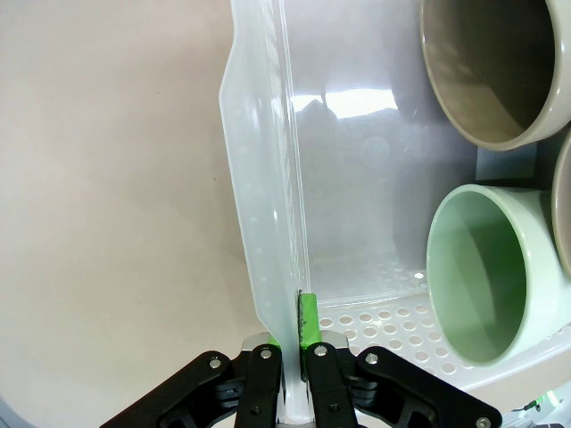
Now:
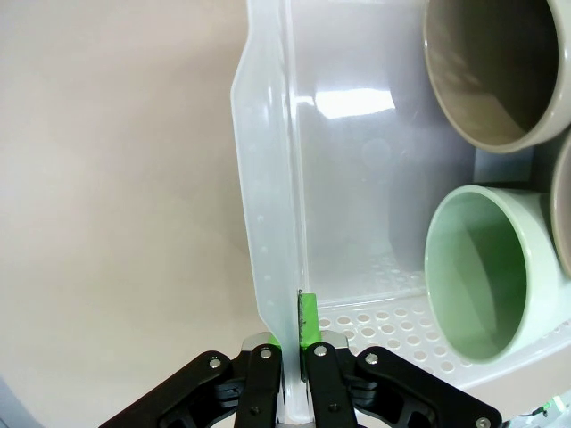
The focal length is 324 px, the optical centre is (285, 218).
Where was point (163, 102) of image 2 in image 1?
[89, 81]
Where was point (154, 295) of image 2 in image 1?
[95, 279]
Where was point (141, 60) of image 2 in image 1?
[70, 41]
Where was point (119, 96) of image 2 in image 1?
[52, 79]
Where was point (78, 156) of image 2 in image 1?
[20, 140]
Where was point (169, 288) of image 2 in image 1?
[108, 271]
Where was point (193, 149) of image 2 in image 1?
[117, 125]
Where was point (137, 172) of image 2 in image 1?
[69, 152]
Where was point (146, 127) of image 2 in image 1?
[75, 106]
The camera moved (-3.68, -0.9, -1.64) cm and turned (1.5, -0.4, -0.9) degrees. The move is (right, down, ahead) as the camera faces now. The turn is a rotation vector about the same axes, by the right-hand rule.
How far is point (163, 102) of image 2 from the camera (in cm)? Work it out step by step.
Match in image 1: (89, 81)
Lens distortion: too large to triangulate
Depth by eye ≈ 15.8 cm
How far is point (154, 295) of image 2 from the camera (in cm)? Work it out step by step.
Match in image 1: (95, 279)
Lens distortion: too large to triangulate
Depth by eye ≈ 20.4 cm
